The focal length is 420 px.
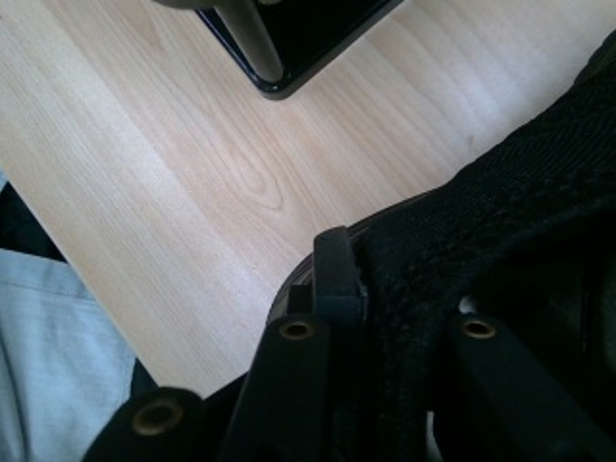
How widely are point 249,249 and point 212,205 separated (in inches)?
1.30

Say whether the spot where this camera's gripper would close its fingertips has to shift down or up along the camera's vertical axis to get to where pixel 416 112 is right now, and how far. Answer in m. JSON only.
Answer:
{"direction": "up", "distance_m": 0.072}

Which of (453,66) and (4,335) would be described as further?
(4,335)

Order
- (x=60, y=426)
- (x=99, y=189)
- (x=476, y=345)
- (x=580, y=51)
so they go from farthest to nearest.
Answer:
(x=60, y=426), (x=99, y=189), (x=580, y=51), (x=476, y=345)

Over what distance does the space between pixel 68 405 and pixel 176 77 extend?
242 mm

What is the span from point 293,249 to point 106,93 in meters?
0.14

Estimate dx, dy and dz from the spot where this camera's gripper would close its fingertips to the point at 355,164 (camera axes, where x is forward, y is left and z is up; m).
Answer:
(0.120, -0.012, 0.043)

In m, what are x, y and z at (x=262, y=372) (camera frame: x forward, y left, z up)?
(0.061, 0.007, -0.021)

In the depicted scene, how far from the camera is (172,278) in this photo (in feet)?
0.80

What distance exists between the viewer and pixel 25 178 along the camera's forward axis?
0.26 meters

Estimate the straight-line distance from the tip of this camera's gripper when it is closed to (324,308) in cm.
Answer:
3.7

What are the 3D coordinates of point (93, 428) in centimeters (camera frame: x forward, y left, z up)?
(30.6, 15.3, -14.1)

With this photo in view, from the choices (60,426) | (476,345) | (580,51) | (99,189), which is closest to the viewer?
(476,345)

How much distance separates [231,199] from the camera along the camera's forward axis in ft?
0.79

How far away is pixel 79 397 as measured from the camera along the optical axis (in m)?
0.31

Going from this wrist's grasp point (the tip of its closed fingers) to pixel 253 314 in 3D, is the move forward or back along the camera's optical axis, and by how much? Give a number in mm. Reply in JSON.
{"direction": "forward", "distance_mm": 127}

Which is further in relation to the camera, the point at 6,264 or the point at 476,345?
the point at 6,264

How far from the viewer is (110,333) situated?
31.8 cm

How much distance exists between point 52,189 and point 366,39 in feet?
0.67

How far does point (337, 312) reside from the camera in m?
0.08

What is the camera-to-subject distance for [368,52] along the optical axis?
23.1cm

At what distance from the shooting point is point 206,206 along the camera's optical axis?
0.796ft

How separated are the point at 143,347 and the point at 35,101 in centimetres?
16.1

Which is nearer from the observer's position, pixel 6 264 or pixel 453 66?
pixel 453 66

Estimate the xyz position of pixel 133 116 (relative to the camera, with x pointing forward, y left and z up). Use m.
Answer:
(0.249, 0.101, 0.067)

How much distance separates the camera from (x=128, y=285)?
248mm

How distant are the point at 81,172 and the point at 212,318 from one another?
11.7 centimetres
